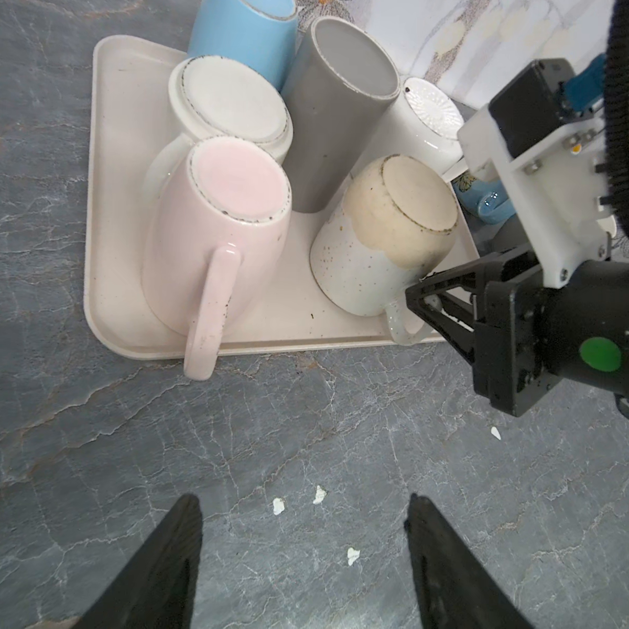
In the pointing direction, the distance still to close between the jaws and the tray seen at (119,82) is 0.279 m.
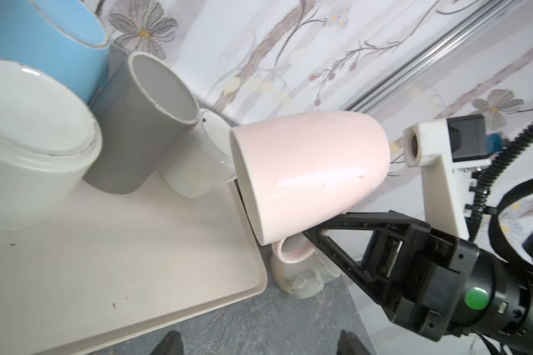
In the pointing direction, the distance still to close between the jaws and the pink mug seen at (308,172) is 0.080 m.
